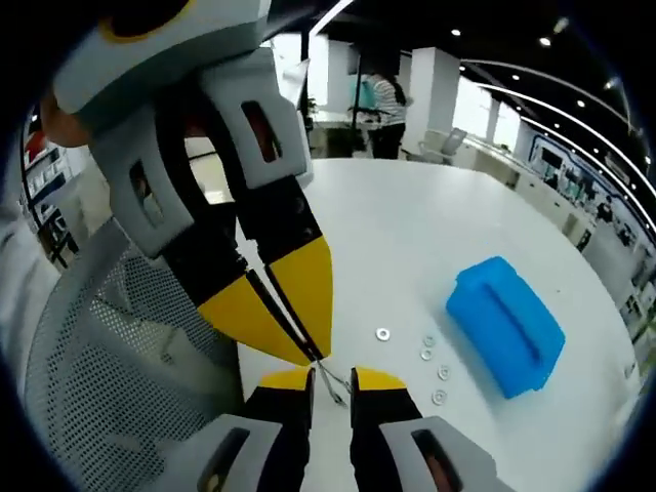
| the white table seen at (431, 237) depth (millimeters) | 354 |
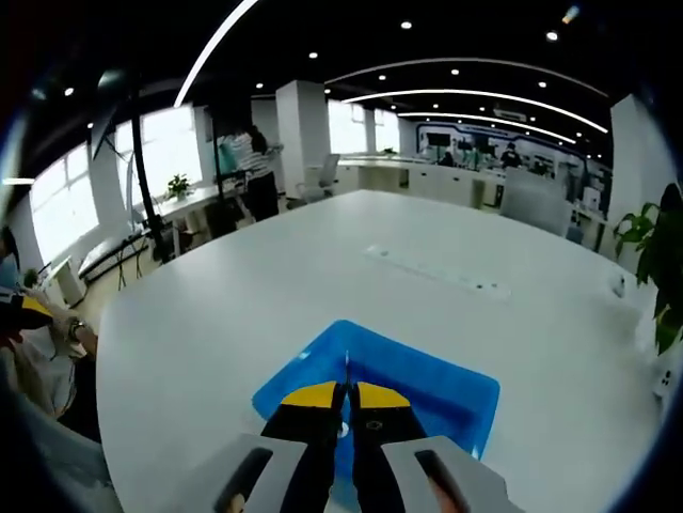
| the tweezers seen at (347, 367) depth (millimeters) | 216 |
